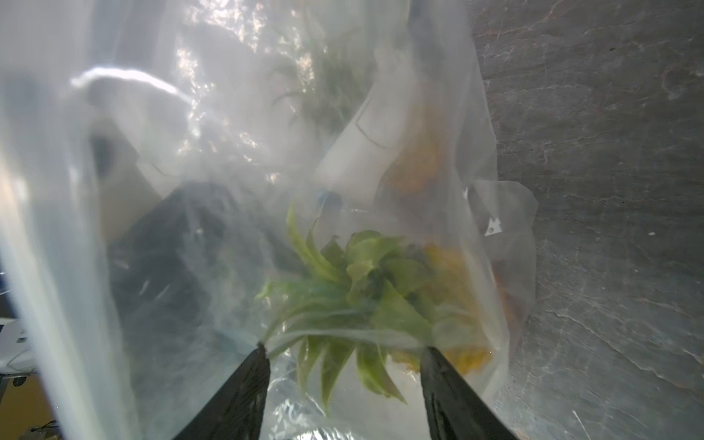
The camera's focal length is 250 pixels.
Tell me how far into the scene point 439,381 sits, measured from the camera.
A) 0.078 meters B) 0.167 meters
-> A
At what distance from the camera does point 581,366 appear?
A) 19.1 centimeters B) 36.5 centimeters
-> A
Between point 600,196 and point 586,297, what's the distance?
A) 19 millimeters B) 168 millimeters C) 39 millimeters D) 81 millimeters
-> D
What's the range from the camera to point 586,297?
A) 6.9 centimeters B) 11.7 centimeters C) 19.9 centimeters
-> C
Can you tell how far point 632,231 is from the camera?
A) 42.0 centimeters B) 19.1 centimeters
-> B
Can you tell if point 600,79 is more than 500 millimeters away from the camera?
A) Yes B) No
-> B
